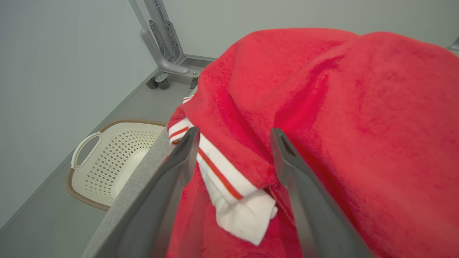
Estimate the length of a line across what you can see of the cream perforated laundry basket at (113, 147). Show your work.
Real span ≈ 24.5 cm
Edges: (78, 199), (133, 119)
Apparent span = √((133 - 78)² + (199 - 119)²) = 97 px
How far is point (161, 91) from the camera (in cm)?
84.0
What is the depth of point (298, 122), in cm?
11.5
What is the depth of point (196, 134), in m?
0.098
